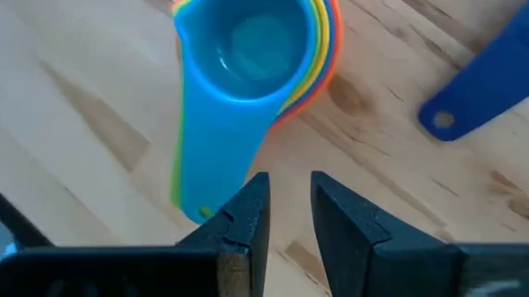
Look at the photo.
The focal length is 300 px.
Q1. How big a vertical shift, in the gripper frame, aims the gripper at the blue top handle at (509,71)? Give it in mm. Format: JSON Count up as positive.
A1. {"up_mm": 31}

Q2. Say whether the blue top handle at (509,71) is left of the gripper. Format: JSON
A2. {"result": false}

Q3. Along the direction of approach, how far does the blue top handle at (509,71) lie ahead of the tips? Give it in mm. Format: JSON
A3. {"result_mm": 63}

